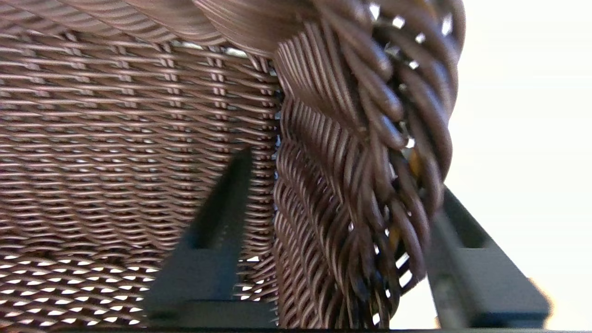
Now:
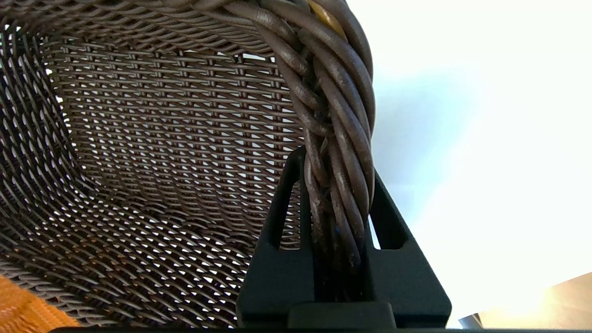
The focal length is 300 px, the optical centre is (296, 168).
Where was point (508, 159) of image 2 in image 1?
[498, 118]
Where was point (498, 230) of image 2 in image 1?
[478, 204]
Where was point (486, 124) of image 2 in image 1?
[476, 70]
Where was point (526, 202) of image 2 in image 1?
[514, 170]
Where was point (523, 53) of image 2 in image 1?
out of view
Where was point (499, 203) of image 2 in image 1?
[483, 173]
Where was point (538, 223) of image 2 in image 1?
[524, 192]
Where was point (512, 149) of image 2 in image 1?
[505, 104]
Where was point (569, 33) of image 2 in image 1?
out of view
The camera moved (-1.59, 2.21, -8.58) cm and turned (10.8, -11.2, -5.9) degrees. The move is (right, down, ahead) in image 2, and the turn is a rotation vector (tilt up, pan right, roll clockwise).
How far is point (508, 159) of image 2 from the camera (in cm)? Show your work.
In image 1: (498, 118)
Lens distortion: small
With the camera's turn undone = (498, 118) rotated by (-10.8, 11.2, 5.9) degrees = (597, 199)
Parallax in x = 597 - 508 = 89 px
Pixels from centre = 597 - 296 = 301 px
Depth = (focal length × move right - pixels from centre × move ahead) / parallax = (300 × (-1.59) - 301 × (-8.58)) / 89 = (-477 - (-2582.58)) / 89 = 2105.58 / 89 = 23.7 cm
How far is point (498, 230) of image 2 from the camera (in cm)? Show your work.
In image 1: (478, 204)
Lens distortion: small
With the camera's turn undone = (478, 204) rotated by (-10.8, 11.2, 5.9) degrees = (574, 301)
Parallax in x = 574 - 498 = 76 px
Pixels from centre = 574 - 296 = 278 px
Depth = (focal length × move right - pixels from centre × move ahead) / parallax = (300 × (-1.59) - 278 × (-8.58)) / 76 = (-477 - (-2385.24)) / 76 = 1908.24 / 76 = 25.1 cm
